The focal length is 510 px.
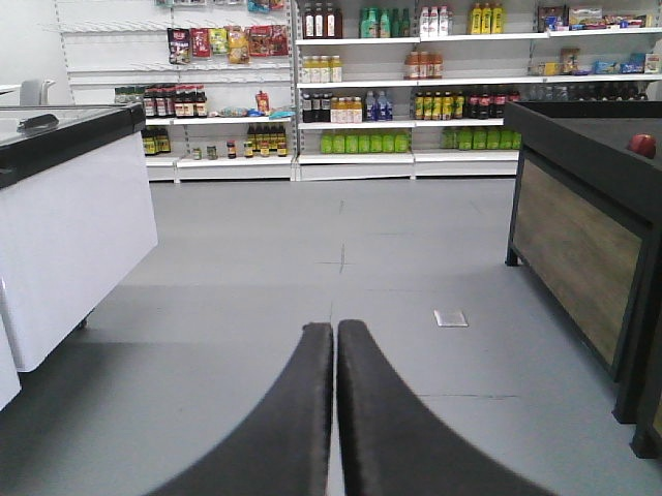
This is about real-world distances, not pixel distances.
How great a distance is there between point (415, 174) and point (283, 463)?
4.022 meters

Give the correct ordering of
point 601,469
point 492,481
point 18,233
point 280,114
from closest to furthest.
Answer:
point 492,481
point 18,233
point 601,469
point 280,114

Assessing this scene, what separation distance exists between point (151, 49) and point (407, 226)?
8.596ft

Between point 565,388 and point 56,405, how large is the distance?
158.3 cm

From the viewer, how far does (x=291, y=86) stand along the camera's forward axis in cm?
419.3

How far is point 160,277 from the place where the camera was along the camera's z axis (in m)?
2.458

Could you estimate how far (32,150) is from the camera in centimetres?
120.0

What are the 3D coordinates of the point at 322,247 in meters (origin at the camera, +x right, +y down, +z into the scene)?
(-0.031, 0.084, 2.748)

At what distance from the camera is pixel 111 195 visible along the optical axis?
5.205 ft

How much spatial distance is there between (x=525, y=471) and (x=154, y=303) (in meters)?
1.570

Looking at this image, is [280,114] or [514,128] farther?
[280,114]

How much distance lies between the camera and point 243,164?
13.197 ft

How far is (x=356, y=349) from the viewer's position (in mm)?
101

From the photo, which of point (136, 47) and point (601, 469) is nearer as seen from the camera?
point (601, 469)

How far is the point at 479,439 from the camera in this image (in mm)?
1416

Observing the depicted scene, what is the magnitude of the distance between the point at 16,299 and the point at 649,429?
1.550 meters

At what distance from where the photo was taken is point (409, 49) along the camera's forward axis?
4040 mm

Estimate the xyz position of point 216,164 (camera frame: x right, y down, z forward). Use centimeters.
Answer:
(-87.4, -52.9, 403.3)

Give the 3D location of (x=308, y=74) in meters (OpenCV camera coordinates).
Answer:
(-0.143, -1.182, 3.852)

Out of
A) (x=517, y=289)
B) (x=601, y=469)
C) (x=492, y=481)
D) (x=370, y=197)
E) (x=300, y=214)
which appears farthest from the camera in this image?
(x=370, y=197)

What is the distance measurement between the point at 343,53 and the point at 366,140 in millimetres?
705

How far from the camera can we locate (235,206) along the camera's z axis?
3499 mm

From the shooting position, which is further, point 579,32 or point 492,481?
point 579,32
